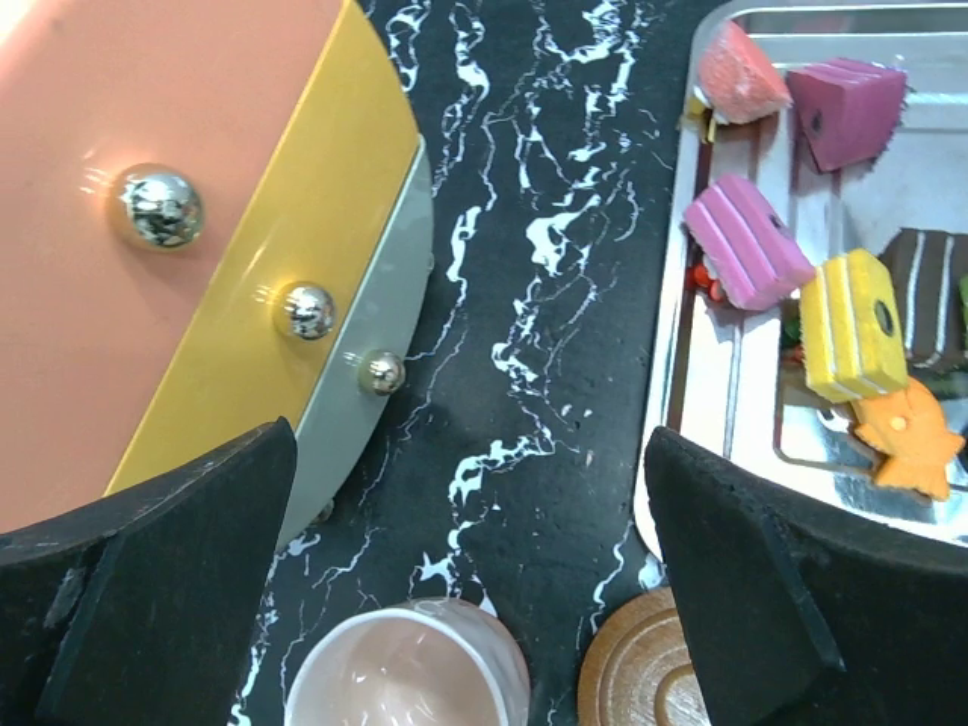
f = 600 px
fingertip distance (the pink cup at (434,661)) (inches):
7.6
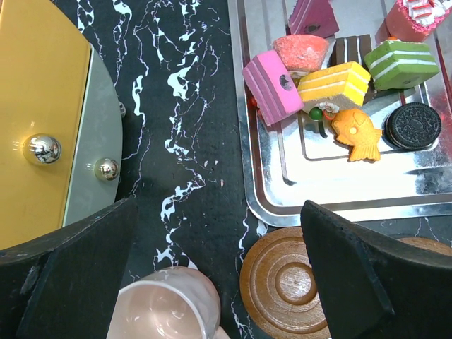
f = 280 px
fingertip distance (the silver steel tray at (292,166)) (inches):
6.6
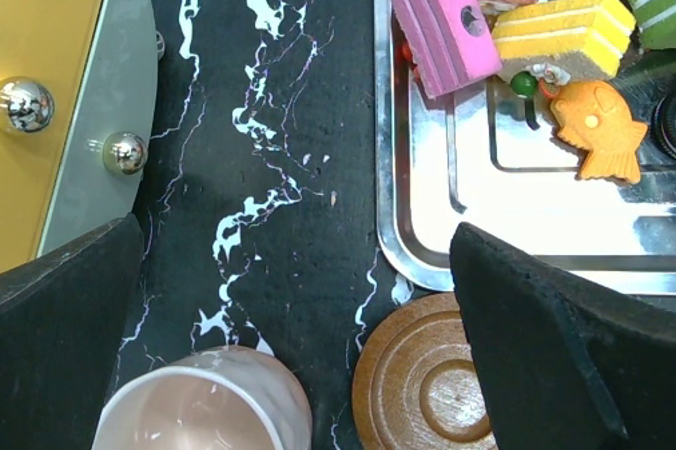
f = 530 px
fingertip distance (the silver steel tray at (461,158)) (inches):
7.0
